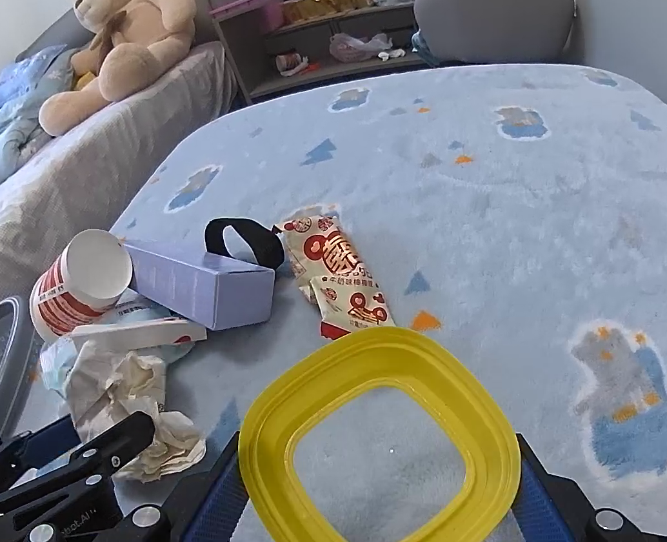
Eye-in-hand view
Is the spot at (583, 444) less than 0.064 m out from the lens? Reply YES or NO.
NO
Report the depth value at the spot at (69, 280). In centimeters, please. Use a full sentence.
The spot at (69, 280) lies at roughly 21.2 cm from the camera.
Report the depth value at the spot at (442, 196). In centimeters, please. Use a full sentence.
The camera is separated from the spot at (442, 196) by 27.9 cm.
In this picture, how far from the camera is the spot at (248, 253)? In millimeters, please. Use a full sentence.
The spot at (248, 253) has a depth from the camera of 292 mm.
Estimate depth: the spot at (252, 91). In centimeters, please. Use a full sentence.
Looking through the camera, the spot at (252, 91) is about 128.0 cm away.
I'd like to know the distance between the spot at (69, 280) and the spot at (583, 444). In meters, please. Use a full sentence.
A string stretched from the spot at (69, 280) to the spot at (583, 444) would measure 0.293 m.
